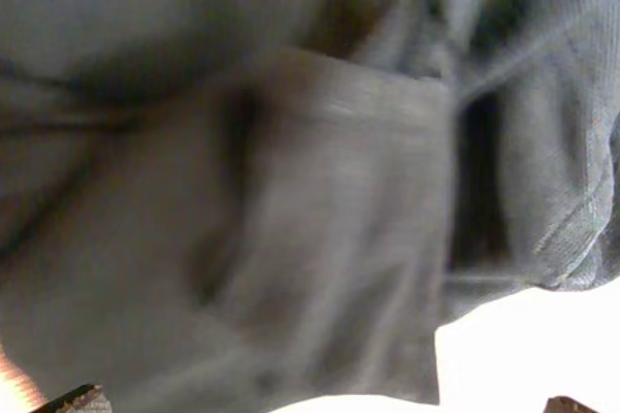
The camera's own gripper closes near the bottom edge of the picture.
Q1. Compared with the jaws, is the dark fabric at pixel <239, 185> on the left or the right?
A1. Left.

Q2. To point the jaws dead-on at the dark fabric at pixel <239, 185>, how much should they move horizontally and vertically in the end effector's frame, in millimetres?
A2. 29 mm to the left; 25 mm up.

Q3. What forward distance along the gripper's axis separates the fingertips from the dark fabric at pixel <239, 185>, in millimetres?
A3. Approximately 77 mm.

